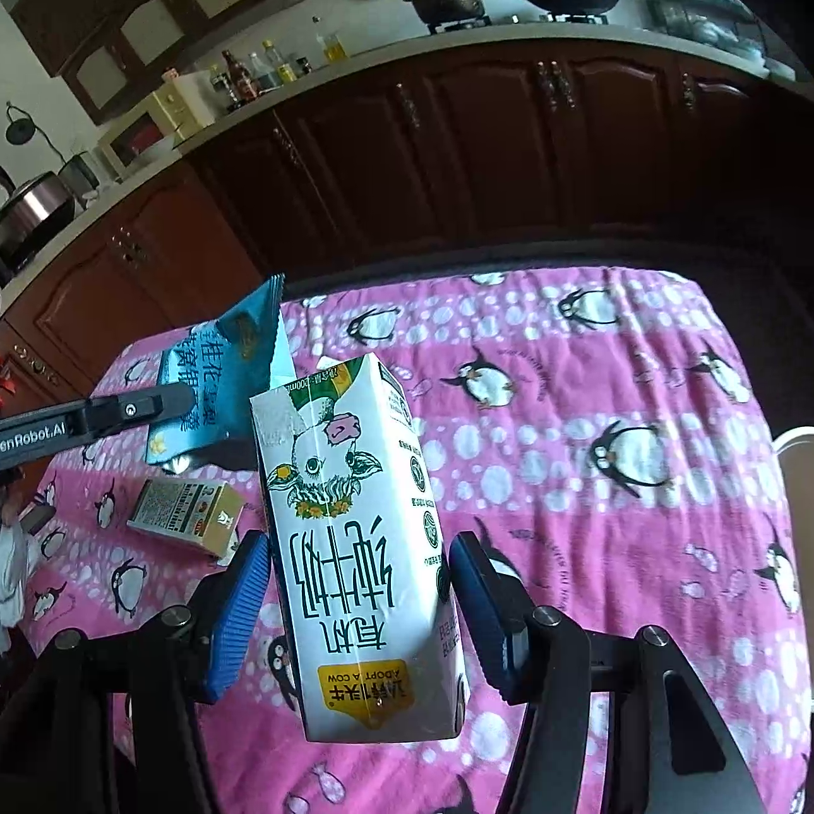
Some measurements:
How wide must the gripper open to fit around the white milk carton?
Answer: Roughly 5.1 centimetres
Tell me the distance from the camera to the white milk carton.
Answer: Roughly 10.4 centimetres
